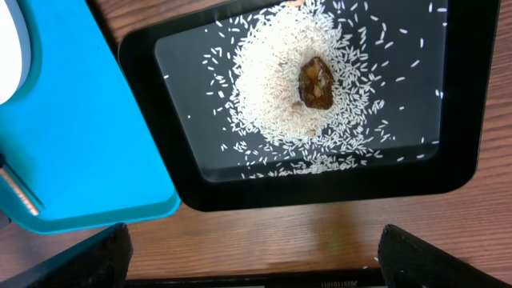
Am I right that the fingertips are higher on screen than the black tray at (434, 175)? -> no
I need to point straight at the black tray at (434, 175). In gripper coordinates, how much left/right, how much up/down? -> right 16.9 centimetres and down 5.7 centimetres
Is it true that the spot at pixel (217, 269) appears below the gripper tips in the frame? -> yes
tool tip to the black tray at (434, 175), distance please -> 22.4 centimetres
